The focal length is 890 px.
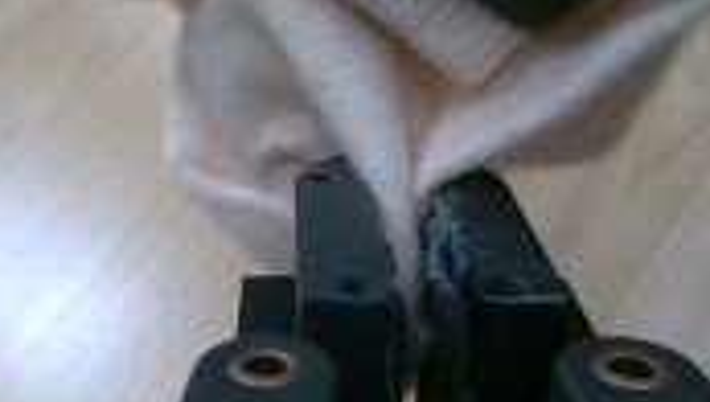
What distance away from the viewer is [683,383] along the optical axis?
6.9 cm

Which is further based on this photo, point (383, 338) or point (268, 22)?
point (268, 22)

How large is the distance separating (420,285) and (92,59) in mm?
282

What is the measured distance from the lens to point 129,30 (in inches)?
14.03

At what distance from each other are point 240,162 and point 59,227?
151mm

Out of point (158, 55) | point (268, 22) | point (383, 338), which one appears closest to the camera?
point (383, 338)

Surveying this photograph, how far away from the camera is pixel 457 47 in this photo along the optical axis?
3.96 inches

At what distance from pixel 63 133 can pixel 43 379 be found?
4.69 inches

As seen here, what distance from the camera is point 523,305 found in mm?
76

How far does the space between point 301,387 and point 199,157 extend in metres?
0.074

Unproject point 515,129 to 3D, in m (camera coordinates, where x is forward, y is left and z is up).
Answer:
(0.104, -0.018, 0.008)

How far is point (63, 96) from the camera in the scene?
1.088 ft

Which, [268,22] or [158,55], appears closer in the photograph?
[268,22]

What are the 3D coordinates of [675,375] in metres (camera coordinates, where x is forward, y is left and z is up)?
(0.070, -0.024, -0.013)

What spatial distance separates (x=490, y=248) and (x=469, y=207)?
1.1 centimetres

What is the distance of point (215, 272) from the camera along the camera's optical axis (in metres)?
0.223

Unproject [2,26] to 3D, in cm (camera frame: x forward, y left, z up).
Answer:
(41.1, 16.7, 8.3)

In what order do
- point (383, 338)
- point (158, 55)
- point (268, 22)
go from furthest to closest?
1. point (158, 55)
2. point (268, 22)
3. point (383, 338)

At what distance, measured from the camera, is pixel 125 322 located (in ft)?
0.726

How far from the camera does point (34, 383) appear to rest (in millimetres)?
215

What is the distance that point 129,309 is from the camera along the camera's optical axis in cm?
22.4

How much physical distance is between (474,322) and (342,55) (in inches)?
1.52
